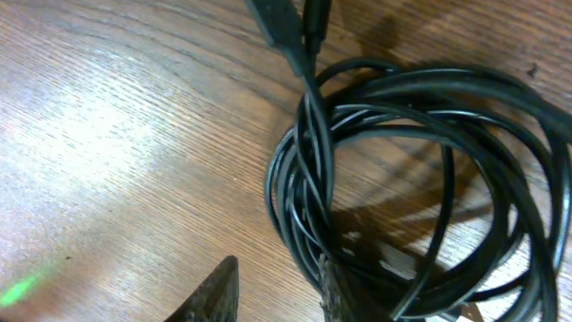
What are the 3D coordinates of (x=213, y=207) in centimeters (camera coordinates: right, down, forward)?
(-3.7, 2.4, 15.6)

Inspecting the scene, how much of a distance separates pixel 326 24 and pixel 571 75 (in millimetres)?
77

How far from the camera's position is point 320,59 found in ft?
0.37

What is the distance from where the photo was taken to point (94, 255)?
0.672ft

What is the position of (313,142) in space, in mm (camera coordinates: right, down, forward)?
(10, -7, 113)

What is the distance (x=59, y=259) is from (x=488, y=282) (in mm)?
265

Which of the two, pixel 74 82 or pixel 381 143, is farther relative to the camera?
pixel 74 82

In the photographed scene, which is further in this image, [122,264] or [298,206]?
[122,264]

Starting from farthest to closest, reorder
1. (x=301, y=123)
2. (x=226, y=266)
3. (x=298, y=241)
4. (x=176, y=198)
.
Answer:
(x=176, y=198) → (x=298, y=241) → (x=301, y=123) → (x=226, y=266)

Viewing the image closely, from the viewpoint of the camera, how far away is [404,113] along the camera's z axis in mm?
102

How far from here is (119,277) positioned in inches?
8.10

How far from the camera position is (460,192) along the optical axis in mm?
117

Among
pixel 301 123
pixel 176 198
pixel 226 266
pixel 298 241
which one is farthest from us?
pixel 176 198

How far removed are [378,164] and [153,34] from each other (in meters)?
0.11

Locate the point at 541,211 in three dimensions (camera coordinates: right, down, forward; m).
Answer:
(0.092, 0.018, 0.110)

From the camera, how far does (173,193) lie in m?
0.16

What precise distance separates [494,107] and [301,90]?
6.7 cm

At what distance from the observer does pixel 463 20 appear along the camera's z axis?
96mm

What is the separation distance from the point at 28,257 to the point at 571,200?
32.3 cm

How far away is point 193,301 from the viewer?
0.213 feet

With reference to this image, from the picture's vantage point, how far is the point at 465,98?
103 millimetres

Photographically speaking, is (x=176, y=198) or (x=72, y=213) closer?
(x=176, y=198)

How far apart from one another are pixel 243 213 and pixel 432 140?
0.299 feet
